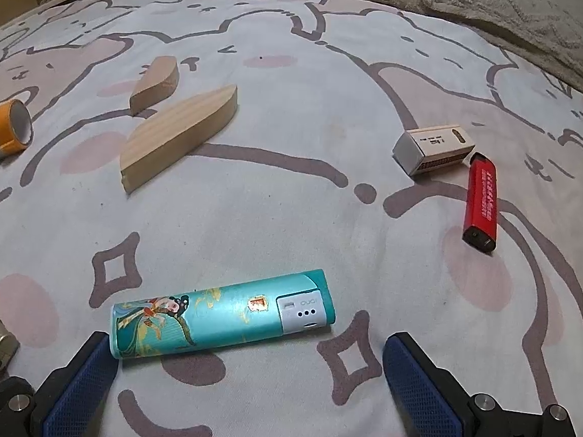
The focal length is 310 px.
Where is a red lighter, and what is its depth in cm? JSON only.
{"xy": [482, 195], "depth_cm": 13.5}
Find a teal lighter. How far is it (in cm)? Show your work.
Location: (273, 307)
Opposite edges: (215, 288), (225, 346)
Apparent span = sqrt((225 - 215)**2 + (346 - 288)**2) = 59 px
True span ~ 2.0 cm
Depth = focal length * true span / apparent span = 310 * 2.0 / 59 = 10.5 cm
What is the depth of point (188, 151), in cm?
16.4
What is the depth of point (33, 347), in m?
0.099
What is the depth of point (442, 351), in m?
0.096
